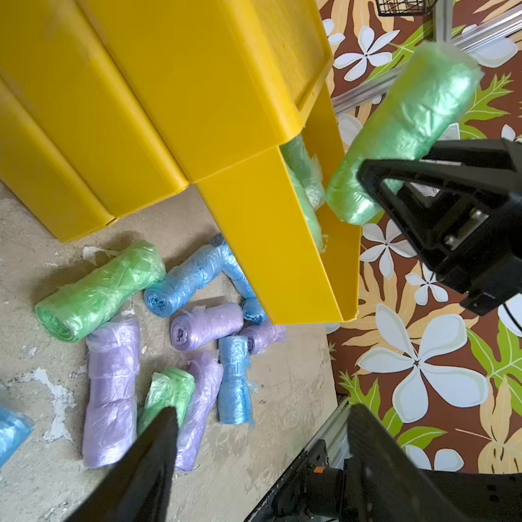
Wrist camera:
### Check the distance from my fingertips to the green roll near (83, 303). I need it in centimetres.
19.1

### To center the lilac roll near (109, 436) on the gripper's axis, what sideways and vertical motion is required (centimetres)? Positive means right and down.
(-12.1, 12.8)

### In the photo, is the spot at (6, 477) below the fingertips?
yes

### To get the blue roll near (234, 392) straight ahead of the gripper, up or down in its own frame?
down

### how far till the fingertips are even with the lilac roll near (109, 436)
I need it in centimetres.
8.0

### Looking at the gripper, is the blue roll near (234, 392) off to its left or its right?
left

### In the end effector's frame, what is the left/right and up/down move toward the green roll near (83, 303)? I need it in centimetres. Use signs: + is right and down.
(-14.0, 4.3)

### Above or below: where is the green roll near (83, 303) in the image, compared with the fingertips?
above

